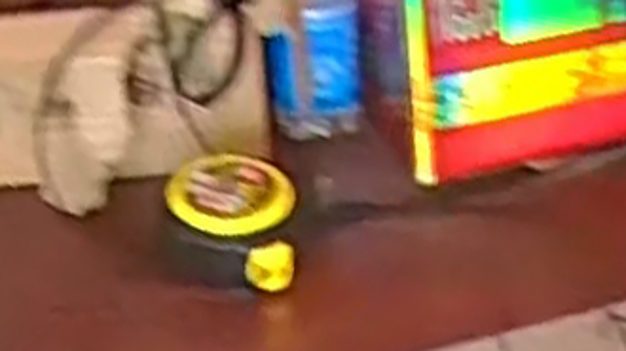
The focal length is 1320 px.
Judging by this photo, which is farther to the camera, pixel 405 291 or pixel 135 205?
pixel 135 205

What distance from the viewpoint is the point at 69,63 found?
799 mm

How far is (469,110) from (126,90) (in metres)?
0.22

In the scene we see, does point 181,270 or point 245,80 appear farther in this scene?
point 245,80

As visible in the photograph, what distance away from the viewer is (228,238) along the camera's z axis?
746mm

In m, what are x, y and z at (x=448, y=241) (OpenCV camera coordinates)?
(0.085, 0.042, 0.831)

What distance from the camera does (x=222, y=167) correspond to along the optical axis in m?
0.77

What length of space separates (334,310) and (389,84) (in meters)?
0.20

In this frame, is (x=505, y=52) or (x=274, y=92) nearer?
(x=505, y=52)

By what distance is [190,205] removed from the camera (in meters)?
0.76

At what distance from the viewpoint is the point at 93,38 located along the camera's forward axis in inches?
31.55

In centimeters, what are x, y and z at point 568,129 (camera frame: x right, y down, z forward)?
(16.4, -2.9, 84.6)

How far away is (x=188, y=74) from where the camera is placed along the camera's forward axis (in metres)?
0.87

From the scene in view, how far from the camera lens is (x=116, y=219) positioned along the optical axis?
86.2cm

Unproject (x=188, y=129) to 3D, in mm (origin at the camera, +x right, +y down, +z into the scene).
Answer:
(-78, -29, 832)

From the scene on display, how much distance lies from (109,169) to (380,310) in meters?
0.20

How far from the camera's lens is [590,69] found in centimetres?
83.3

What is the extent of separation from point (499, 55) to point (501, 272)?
0.14m

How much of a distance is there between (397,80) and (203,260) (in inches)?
8.35

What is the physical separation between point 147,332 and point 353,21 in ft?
0.90

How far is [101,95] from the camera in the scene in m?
0.82
